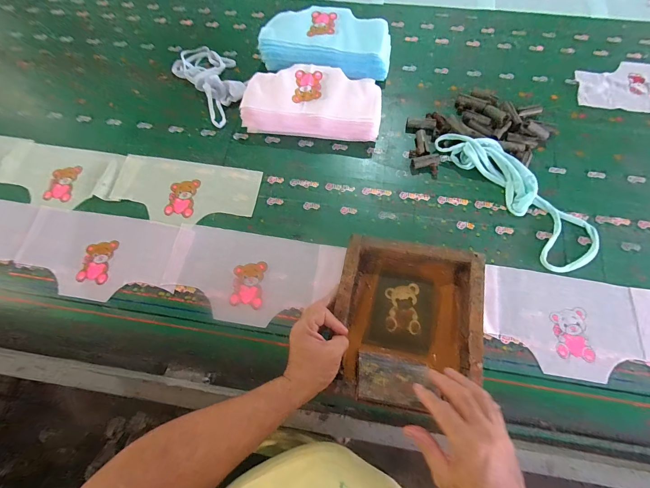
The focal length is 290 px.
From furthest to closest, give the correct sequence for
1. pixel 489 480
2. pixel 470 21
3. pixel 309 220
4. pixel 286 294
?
pixel 470 21
pixel 309 220
pixel 286 294
pixel 489 480

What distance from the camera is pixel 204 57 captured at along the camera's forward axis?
0.76 metres

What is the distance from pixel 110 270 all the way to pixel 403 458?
0.68 metres

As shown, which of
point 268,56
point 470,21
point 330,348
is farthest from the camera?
point 470,21

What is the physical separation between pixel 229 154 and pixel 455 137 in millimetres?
491

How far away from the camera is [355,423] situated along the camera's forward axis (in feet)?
1.55

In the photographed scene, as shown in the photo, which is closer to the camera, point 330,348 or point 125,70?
point 330,348

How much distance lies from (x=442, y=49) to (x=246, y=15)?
55.5 centimetres

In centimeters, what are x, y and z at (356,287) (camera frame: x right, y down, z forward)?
(5.8, 8.0, 53.6)

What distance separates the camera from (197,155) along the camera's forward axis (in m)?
0.66

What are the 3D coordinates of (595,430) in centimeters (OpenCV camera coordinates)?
(42.9, 29.5, 46.0)

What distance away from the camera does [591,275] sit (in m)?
0.53

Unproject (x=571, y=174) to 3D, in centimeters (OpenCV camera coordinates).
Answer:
(52.2, -14.8, 61.6)

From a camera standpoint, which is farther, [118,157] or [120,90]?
[120,90]

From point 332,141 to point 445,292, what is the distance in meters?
0.40

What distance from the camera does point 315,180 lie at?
61.9 centimetres

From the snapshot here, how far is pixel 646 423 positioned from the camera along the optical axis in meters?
0.46

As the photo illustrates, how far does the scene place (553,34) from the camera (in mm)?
759

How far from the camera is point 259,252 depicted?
56.5 cm

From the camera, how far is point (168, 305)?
53.8 cm

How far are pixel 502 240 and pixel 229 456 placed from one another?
571 mm

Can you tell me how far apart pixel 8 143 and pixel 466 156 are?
104.6 centimetres

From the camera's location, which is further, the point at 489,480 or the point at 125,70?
the point at 125,70
